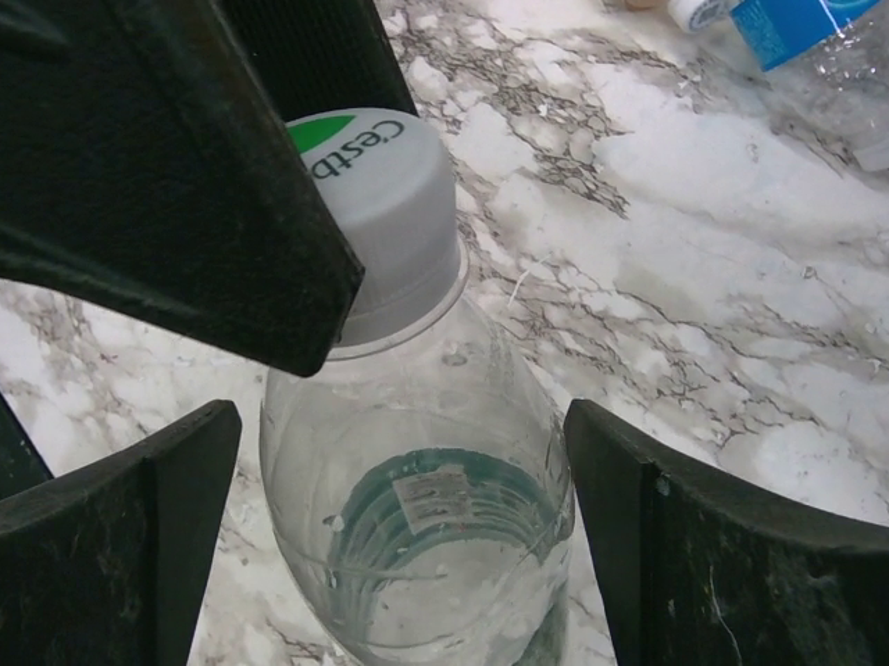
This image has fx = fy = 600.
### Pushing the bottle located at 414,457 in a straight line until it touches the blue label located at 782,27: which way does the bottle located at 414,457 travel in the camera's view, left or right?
Right.

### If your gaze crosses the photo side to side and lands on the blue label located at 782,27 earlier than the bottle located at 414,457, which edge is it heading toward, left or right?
Left.

